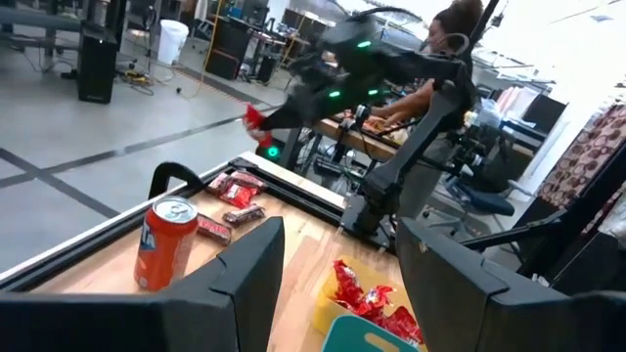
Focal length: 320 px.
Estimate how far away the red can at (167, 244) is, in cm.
38.9
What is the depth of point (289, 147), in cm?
221.9
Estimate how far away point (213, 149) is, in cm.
301.2
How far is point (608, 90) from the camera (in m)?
3.76
